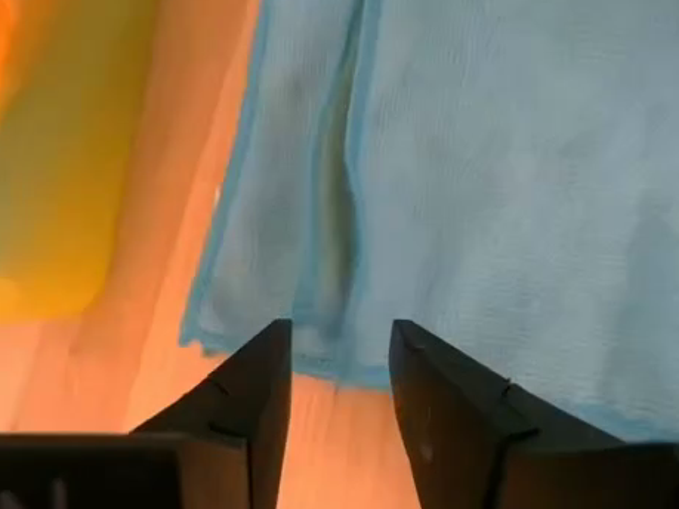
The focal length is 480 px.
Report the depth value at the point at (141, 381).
roughly 170 millimetres
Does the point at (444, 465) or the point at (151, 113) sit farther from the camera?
the point at (151, 113)
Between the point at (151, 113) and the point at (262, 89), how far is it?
roughly 51 millimetres
